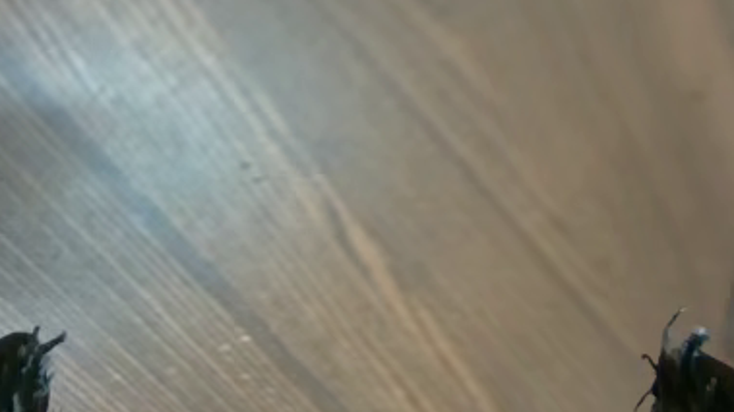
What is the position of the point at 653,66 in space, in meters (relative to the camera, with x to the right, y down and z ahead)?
(0.219, -0.107, 0.475)

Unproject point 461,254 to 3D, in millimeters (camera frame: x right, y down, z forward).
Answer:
(58, 29, 392)

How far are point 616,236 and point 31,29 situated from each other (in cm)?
41.1

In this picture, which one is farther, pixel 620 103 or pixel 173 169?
pixel 620 103

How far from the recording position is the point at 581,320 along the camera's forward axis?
0.47 m

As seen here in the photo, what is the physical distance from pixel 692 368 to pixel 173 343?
253 mm

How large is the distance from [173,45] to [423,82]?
143mm

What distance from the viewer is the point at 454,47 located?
0.36m

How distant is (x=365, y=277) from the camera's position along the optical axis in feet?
1.16

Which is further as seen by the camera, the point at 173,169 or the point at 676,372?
the point at 173,169

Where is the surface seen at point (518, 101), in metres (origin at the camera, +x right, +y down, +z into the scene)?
(0.096, -0.067, 0.399)

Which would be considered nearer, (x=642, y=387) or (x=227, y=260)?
(x=227, y=260)

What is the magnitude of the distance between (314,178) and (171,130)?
0.08 metres

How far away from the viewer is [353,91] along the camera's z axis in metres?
0.33

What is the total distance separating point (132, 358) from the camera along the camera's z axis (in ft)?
0.95

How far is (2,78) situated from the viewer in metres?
0.24

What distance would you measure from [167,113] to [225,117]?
1.08 inches

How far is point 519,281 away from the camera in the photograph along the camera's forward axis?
0.43 meters

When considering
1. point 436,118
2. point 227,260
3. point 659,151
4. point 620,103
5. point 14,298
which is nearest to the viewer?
point 14,298

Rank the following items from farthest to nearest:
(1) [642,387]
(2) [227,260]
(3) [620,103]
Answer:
1. (1) [642,387]
2. (3) [620,103]
3. (2) [227,260]

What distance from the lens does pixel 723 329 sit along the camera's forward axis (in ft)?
1.95

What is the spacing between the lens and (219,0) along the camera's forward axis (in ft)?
0.93

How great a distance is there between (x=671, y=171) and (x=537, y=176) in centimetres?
15.9
